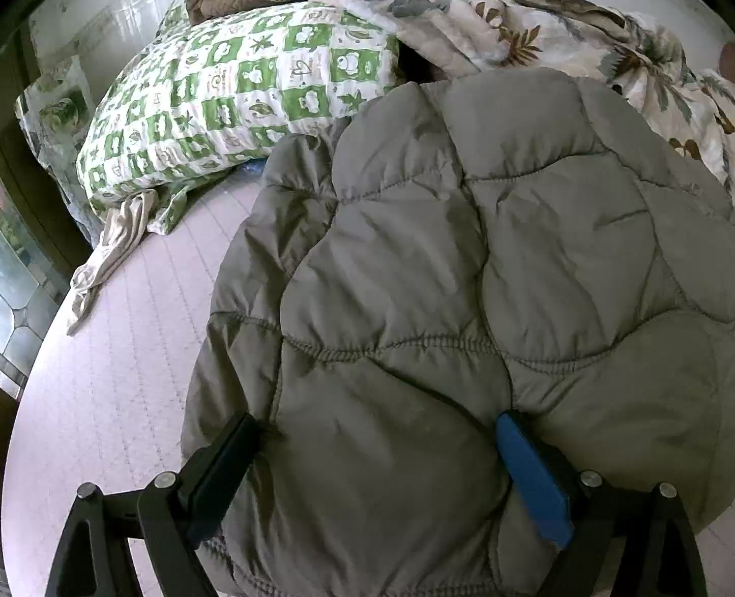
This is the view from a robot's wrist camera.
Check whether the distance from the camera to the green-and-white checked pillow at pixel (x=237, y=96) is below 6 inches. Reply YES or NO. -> NO
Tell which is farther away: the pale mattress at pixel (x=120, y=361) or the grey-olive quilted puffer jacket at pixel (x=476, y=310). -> The pale mattress
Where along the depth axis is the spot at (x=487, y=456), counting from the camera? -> ~3.6 inches
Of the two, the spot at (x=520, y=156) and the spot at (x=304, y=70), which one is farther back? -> The spot at (x=304, y=70)
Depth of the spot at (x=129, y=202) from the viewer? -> ~13.0 inches
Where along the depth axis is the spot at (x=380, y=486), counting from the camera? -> ~3.4 inches
